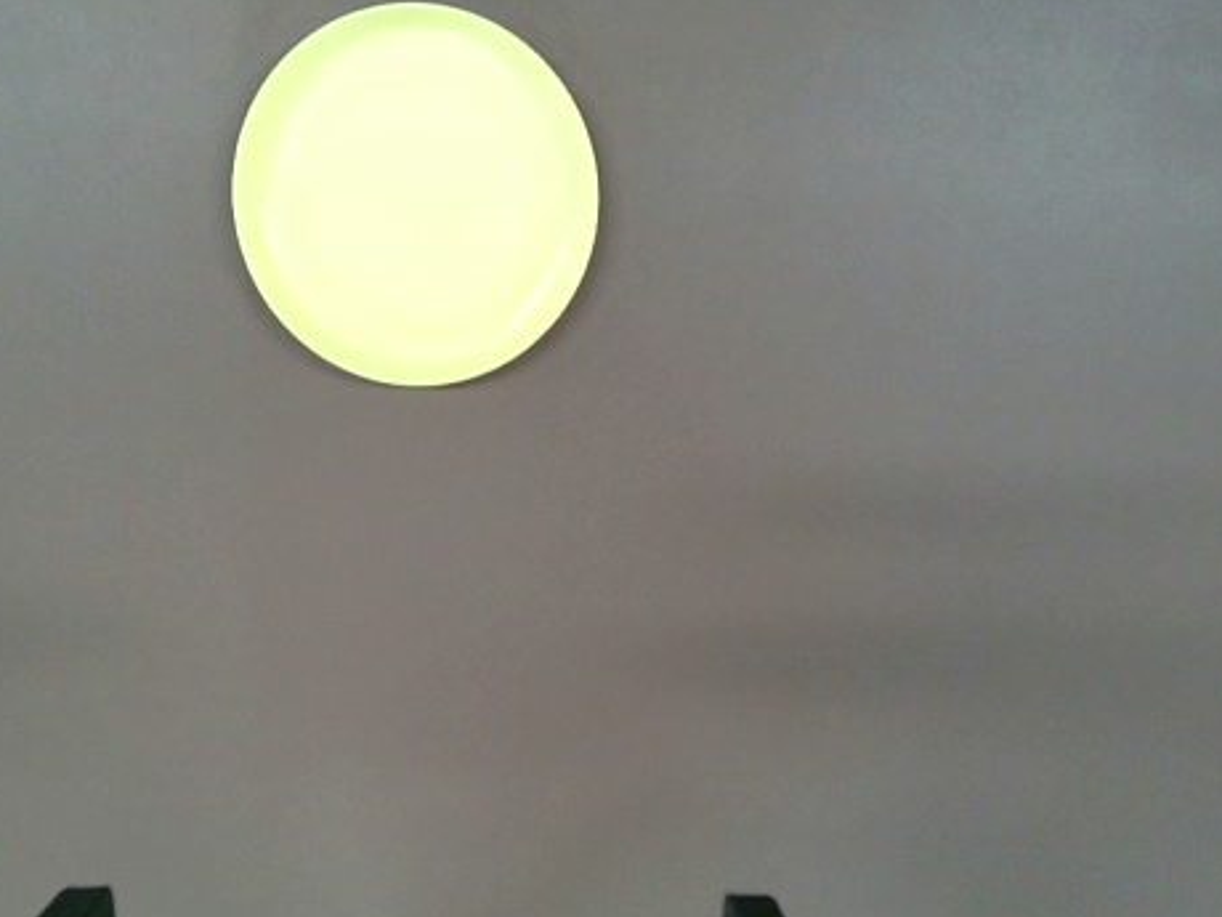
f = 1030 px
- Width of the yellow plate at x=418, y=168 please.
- about 7.3 inches
